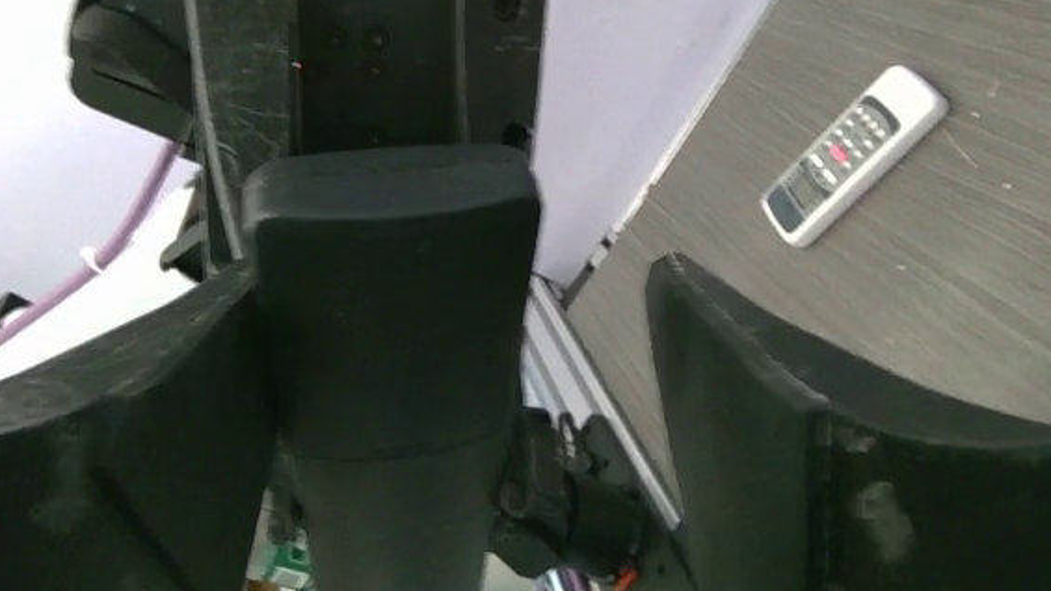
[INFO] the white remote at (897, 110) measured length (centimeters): 13
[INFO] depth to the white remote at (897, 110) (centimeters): 51
